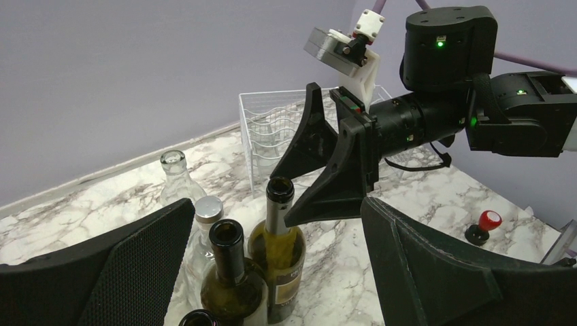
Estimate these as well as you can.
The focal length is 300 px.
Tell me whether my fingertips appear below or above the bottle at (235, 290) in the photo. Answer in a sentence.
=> The fingertips appear above the bottle at (235, 290) in the photo.
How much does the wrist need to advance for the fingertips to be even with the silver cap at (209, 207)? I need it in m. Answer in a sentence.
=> Projected onto the approach axis, the distance from the fingertips to the silver cap at (209, 207) comes to 0.103 meters.
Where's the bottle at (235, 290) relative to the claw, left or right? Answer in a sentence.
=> For alignment with the bottle at (235, 290), the direction of travel is left.
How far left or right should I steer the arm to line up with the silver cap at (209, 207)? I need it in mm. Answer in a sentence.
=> The lateral move that lines the hand up with the silver cap at (209, 207) is 87 millimeters to the left.
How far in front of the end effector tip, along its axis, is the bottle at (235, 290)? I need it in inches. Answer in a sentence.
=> The axial distance from the jaws to the bottle at (235, 290) is 0.5 inches.
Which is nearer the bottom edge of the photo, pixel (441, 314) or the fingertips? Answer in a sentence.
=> Pixel (441, 314) is nearer the bottom of the photo than the fingertips.
